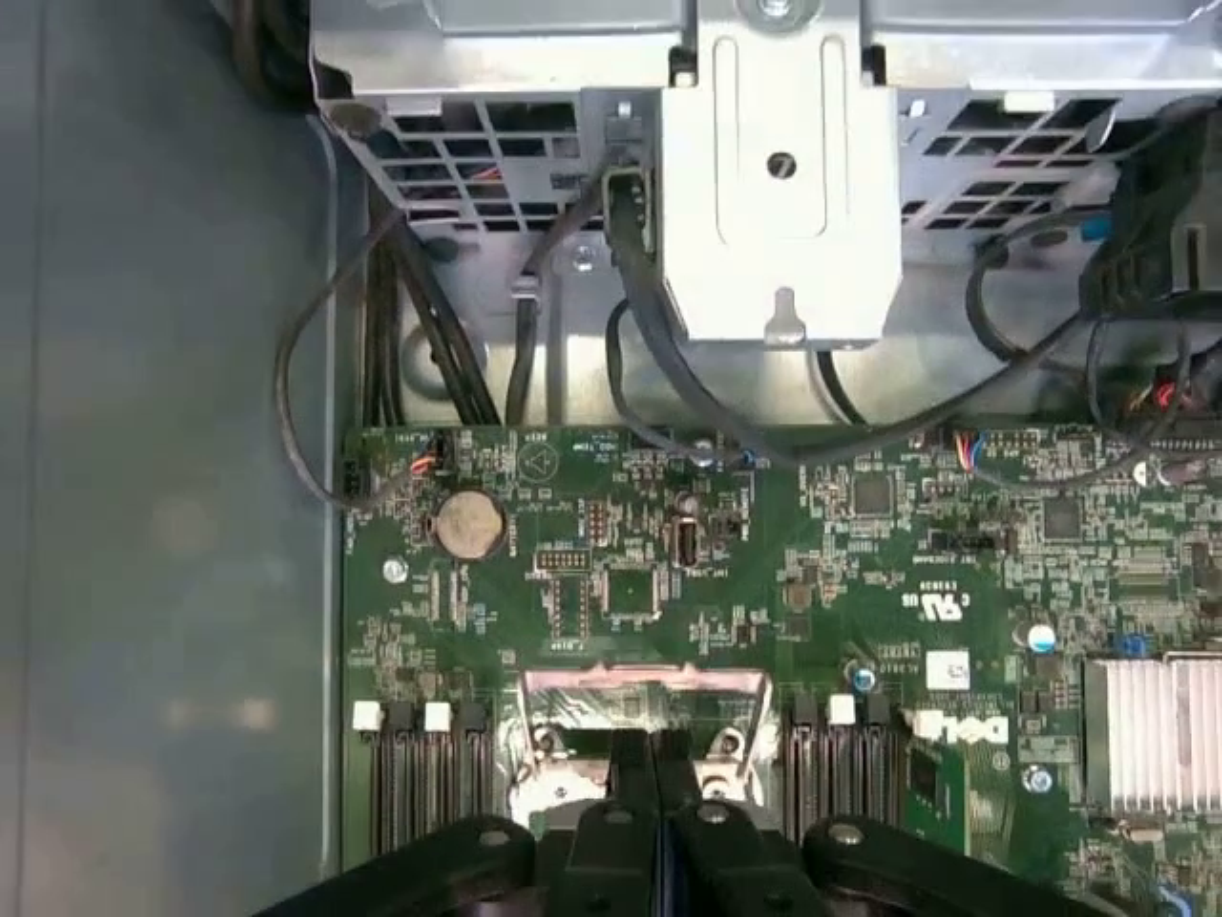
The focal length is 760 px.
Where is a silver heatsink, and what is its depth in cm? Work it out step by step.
Position in the image: (1152, 711)
Edges: (1153, 661), (1153, 810)
Size in pixels = 810 - 661 = 149 px
Actual size ≈ 4.3 cm
Depth = focal length * actual size / size in pixels = 760 * 4.3 / 149 = 21.9 cm
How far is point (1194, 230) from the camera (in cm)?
15.8
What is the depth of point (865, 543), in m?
0.231
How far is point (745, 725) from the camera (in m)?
0.228
